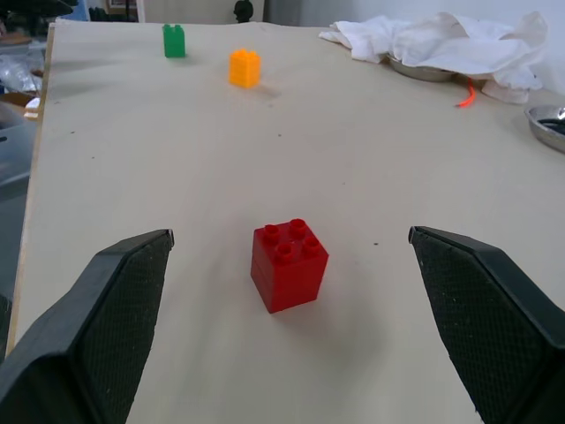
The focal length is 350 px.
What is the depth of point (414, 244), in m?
0.105
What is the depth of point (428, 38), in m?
0.594
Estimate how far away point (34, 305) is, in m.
0.173
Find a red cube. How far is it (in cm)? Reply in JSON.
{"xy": [290, 264], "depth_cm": 16.6}
